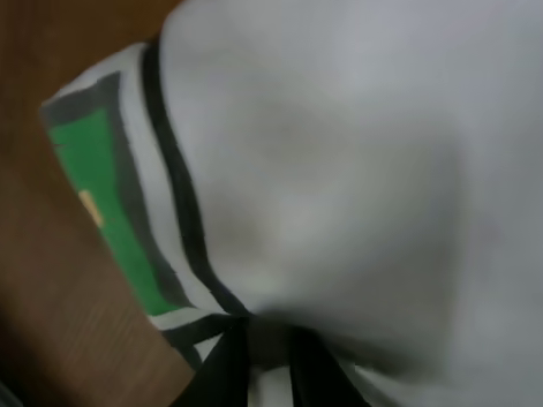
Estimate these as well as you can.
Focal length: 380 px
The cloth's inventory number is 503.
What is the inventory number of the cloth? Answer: 503
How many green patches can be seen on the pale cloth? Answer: There is one green patch.
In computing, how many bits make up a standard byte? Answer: Eight bits
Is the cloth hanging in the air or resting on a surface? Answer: Resting on a surface
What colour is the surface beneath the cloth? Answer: Brown
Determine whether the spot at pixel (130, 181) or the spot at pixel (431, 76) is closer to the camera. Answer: spot at pixel (431, 76)
